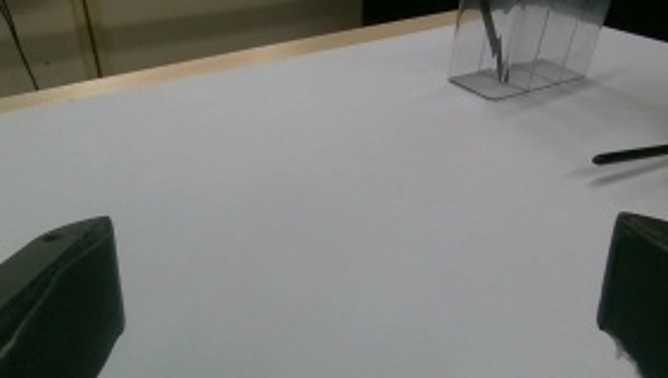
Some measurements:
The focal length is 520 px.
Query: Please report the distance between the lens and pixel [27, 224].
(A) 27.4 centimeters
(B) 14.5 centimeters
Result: (A)
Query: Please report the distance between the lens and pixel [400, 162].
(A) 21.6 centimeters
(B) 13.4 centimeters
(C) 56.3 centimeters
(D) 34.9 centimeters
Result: (D)
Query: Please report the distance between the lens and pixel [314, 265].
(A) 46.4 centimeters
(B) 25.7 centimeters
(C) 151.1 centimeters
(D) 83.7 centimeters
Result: (B)
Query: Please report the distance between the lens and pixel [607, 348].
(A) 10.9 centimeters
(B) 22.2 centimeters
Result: (B)
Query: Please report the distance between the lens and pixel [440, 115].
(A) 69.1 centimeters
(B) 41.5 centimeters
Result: (B)
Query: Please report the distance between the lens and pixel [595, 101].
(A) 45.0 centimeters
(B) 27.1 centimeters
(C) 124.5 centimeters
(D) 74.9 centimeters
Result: (A)
